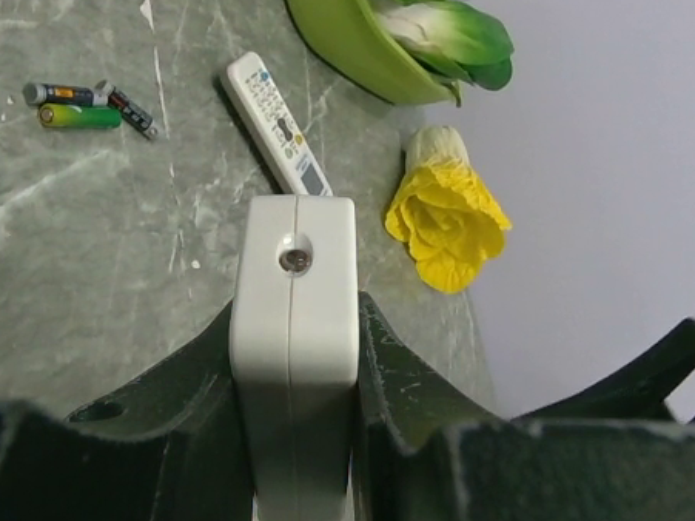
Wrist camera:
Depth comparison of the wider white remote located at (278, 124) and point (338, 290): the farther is the wider white remote located at (278, 124).
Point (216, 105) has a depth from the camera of 0.405 meters.
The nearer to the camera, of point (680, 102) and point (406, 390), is point (406, 390).
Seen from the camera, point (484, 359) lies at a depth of 0.843 meters.
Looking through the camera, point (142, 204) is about 0.317 meters away.
